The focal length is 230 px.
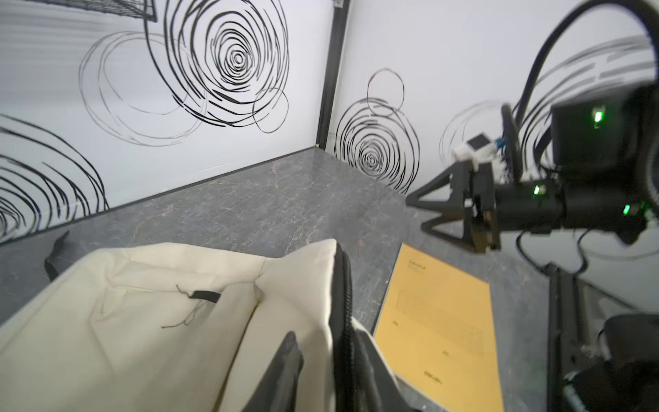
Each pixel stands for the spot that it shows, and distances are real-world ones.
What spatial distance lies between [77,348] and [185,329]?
0.10 meters

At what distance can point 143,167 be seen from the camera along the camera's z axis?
48.8 centimetres

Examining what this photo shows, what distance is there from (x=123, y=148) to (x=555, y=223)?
681 mm

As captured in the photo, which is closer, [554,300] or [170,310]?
[170,310]

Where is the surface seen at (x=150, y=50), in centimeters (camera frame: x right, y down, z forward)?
(-32.0, -26.7, 41.5)

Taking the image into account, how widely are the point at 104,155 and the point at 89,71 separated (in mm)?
134

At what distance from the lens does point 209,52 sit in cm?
48.4

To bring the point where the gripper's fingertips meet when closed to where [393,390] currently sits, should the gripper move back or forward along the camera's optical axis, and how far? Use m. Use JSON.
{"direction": "back", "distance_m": 0.032}

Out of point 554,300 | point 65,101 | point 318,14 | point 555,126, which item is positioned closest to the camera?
point 555,126

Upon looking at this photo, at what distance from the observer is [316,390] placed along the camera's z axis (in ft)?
0.27

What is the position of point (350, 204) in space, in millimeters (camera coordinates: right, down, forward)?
(59, -8, 586)

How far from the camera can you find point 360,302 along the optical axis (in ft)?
1.25

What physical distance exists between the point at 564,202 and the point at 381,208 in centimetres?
38.2

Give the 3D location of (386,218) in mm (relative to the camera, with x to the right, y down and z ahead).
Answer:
(146, 24, 565)

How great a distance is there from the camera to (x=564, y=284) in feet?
1.60

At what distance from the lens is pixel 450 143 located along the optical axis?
59.7cm

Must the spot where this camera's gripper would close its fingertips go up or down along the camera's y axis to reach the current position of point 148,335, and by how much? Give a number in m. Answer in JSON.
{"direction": "down", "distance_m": 0.087}

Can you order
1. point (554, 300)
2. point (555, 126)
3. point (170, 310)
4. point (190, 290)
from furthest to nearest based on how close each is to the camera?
1. point (554, 300)
2. point (190, 290)
3. point (170, 310)
4. point (555, 126)

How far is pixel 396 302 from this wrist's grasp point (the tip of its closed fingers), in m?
0.33

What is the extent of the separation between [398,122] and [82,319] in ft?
2.38

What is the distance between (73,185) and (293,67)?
547 millimetres

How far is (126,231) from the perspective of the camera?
0.41m

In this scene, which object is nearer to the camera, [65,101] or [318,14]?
[65,101]

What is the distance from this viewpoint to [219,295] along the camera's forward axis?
1.038ft

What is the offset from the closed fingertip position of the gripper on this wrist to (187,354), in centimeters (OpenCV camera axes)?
(-15.7, 10.3, 16.2)

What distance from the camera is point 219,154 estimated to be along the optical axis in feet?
1.96
